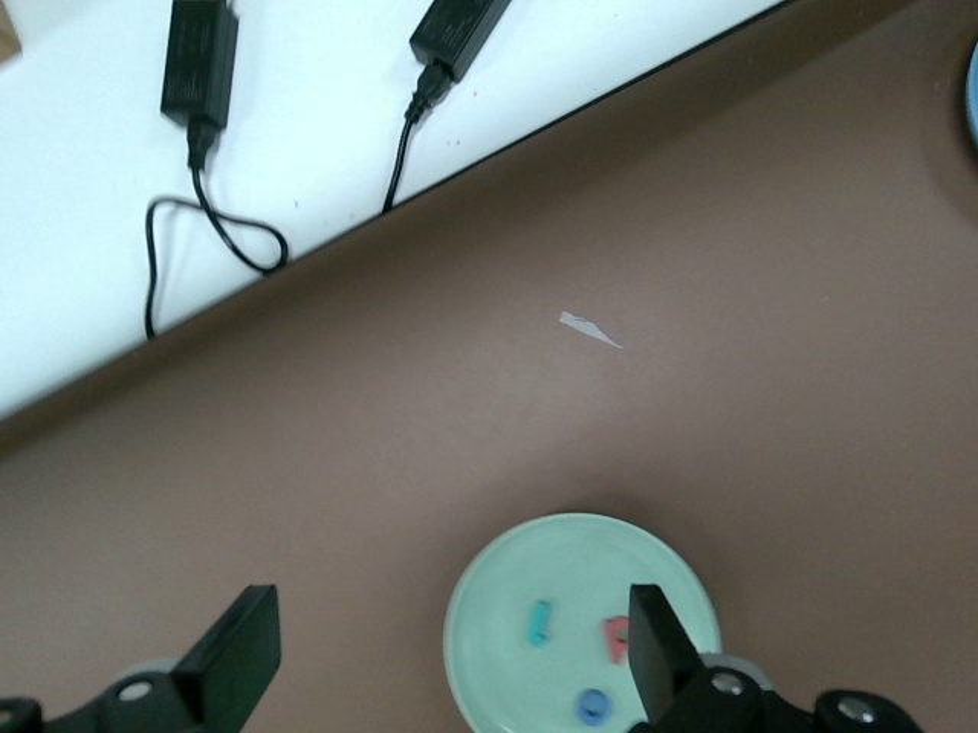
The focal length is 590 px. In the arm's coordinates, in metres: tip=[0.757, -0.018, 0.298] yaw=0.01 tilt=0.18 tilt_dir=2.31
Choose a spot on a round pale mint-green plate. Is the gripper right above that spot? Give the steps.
Round pale mint-green plate: pixel (575, 564)
Where the gripper would land: (530, 469)
Gap right in the picture ≈ 0.033 m
Gap up in the picture ≈ -0.071 m
Picture right, in the arm's axes = (cos(yaw), sin(yaw)) = (cos(0.01), sin(0.01)) = (1.000, 0.010)
Picture up, in the arm's axes = (-sin(yaw), cos(yaw)) = (-0.010, 1.000)
Move = gap right * picture right + gap up * picture up = 0.033 * (1.000, 0.010) + (-0.071) * (-0.010, 1.000) = (0.034, -0.071) m
Goal = tip + move = (0.757, -0.018) + (0.034, -0.071) = (0.791, -0.089) m
Length of the move = sqrt(0.034^2 + (-0.071)^2) = 0.079 m
Lined up (within 0.02 m)? 0.079 >= 0.02, so no
